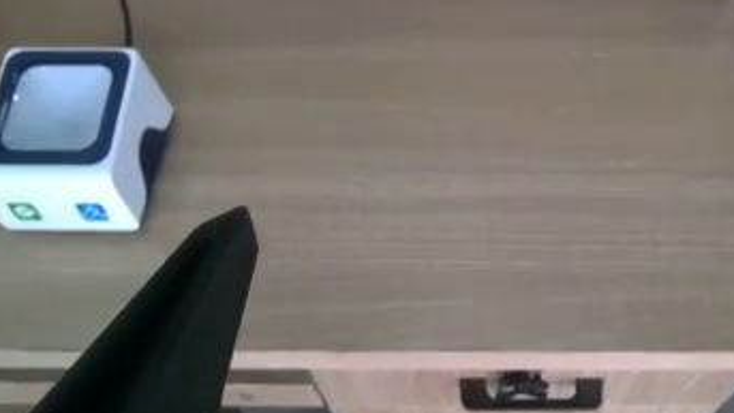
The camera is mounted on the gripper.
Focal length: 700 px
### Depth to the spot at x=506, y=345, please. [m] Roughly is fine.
About 0.43 meters from the camera.

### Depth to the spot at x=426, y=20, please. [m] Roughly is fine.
About 0.61 meters from the camera.

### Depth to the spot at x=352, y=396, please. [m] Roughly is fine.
About 0.56 meters from the camera.

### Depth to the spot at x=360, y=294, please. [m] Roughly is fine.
About 0.46 meters from the camera.

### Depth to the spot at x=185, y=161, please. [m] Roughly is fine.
About 0.55 meters from the camera.

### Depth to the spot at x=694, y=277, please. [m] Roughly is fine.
About 0.44 meters from the camera.

